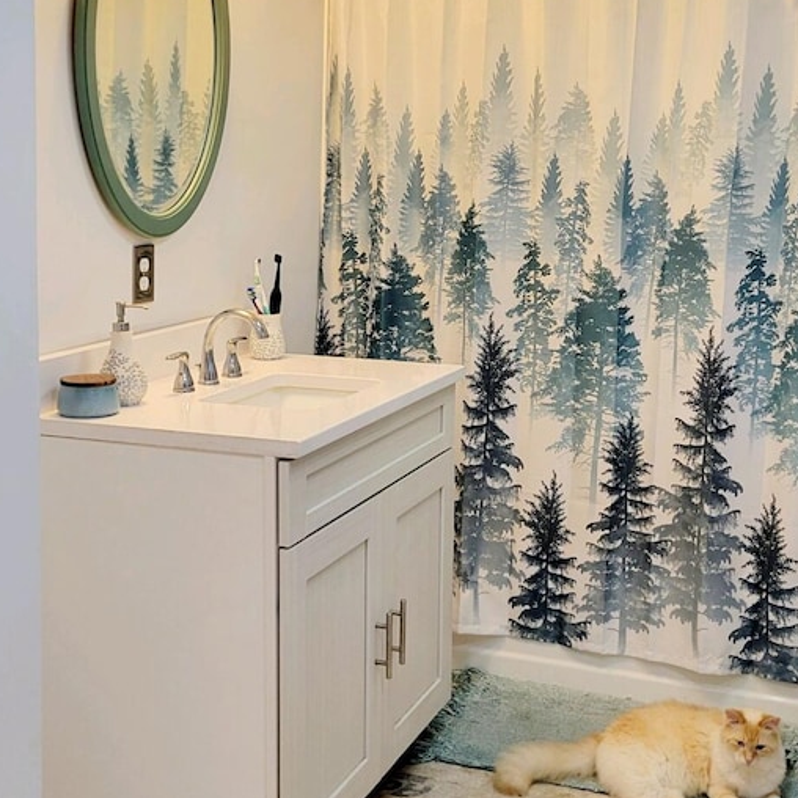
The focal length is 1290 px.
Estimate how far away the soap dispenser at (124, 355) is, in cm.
251.8
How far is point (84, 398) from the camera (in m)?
2.406
